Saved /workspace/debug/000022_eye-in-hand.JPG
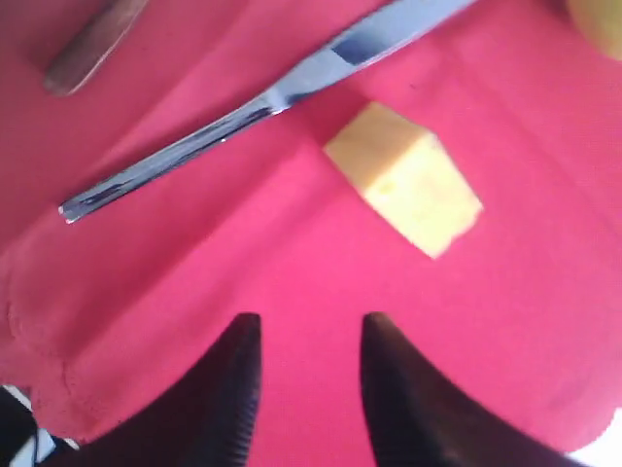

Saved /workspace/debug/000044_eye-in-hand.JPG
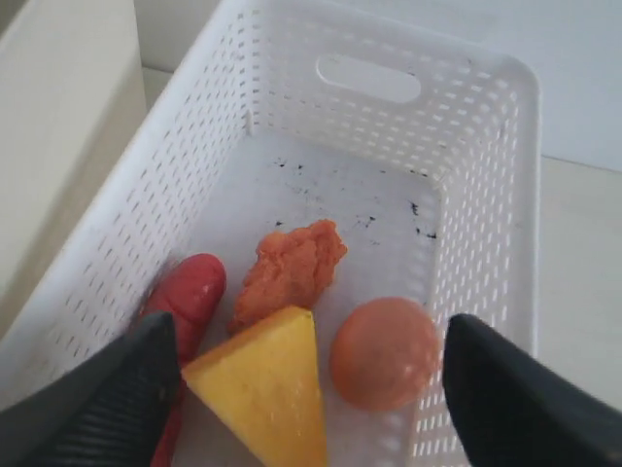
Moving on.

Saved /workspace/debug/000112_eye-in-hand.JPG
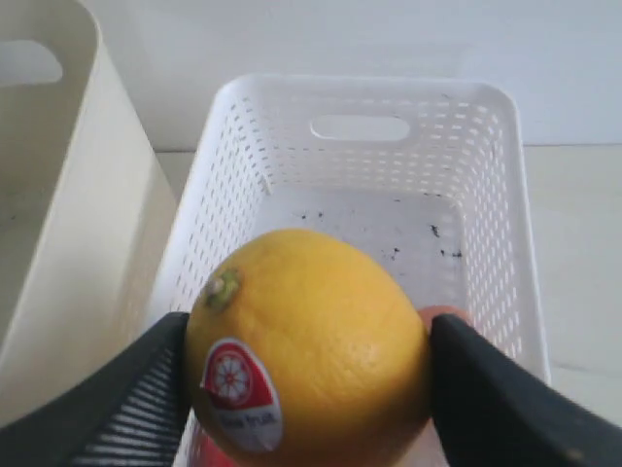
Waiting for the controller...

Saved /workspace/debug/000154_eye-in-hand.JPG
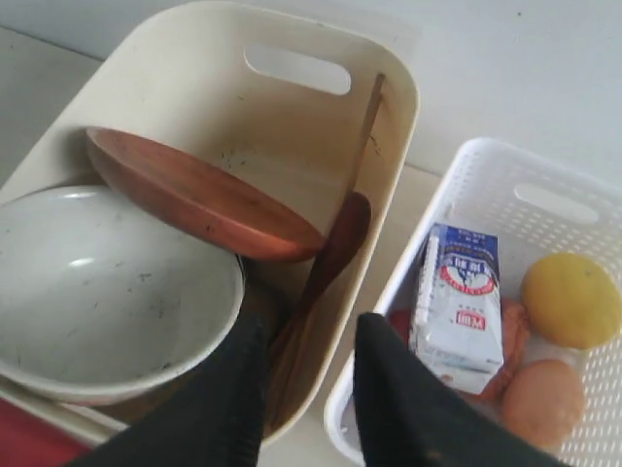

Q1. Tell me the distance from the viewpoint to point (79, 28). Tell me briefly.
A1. It's roughly 44.6 centimetres from the lens.

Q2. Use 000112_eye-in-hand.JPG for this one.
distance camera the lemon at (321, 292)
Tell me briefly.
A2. 9.6 centimetres from the camera.

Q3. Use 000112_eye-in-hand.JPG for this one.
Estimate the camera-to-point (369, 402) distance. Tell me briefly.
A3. Its depth is about 9.2 centimetres.

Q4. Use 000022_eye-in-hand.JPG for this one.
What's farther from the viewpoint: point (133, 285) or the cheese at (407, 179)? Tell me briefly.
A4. Point (133, 285), it's more distant.

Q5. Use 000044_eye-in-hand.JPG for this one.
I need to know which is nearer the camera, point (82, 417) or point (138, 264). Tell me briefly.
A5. Point (82, 417) is closer to the camera.

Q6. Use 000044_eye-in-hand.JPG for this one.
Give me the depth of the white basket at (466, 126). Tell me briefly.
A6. The depth is 24.3 centimetres.

